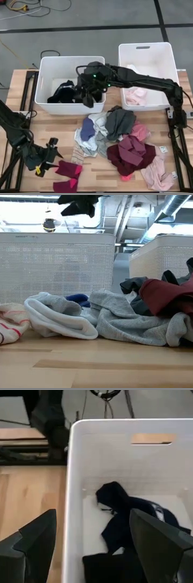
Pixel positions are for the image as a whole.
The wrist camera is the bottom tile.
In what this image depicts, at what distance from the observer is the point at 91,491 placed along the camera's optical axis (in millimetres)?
442

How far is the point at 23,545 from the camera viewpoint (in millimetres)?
61

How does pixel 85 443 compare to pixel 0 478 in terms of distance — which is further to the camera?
pixel 0 478

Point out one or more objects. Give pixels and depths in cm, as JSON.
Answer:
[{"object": "black clothes", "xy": [117, 530], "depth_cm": 37.1}]

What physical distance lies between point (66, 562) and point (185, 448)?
32.9 cm

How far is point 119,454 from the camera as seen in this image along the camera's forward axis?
0.37 meters

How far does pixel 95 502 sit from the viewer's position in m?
0.44

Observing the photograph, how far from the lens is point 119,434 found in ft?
1.09

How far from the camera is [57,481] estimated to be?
0.49m

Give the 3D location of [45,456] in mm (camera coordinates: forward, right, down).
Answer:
(528, -160, -95)

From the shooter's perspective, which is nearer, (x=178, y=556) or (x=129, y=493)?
(x=178, y=556)

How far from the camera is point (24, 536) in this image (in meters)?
0.07

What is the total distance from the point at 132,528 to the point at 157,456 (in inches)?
12.33

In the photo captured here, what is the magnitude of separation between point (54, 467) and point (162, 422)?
0.32 meters

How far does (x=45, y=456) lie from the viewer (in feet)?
1.71

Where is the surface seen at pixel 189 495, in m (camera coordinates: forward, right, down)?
(0.432, 0.216, 0.022)

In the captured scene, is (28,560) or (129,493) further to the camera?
(129,493)

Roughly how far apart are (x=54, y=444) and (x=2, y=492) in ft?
0.64
